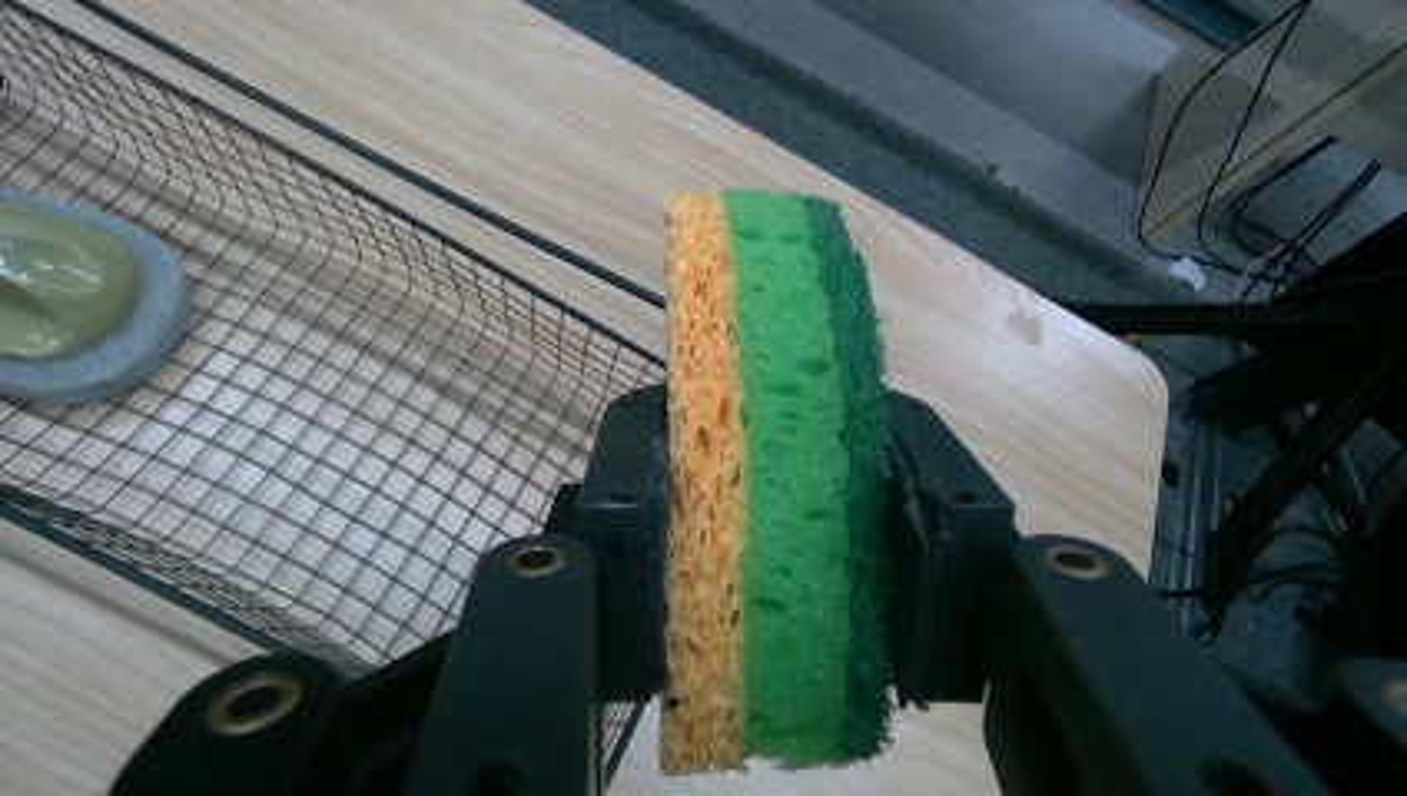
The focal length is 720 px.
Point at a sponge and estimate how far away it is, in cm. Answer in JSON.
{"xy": [778, 422], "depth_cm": 8.2}
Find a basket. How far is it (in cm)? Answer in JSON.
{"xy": [353, 436], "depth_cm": 30.4}
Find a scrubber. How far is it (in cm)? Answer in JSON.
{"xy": [94, 303], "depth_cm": 26.5}
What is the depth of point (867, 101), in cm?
138.2
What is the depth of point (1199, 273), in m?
1.441
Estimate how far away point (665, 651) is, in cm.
8.0
